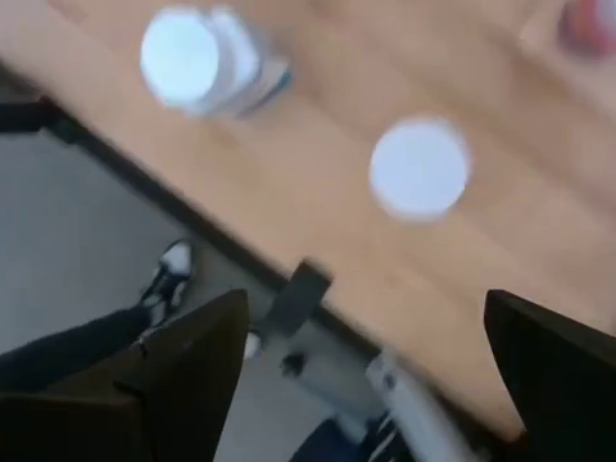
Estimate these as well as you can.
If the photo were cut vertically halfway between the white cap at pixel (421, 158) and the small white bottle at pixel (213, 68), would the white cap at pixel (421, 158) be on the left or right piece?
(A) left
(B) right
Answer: (B)
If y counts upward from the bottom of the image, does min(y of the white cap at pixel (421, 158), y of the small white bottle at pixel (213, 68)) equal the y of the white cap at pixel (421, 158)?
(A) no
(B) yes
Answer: (B)
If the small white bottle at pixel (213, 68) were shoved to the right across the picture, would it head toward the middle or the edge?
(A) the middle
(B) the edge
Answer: (A)
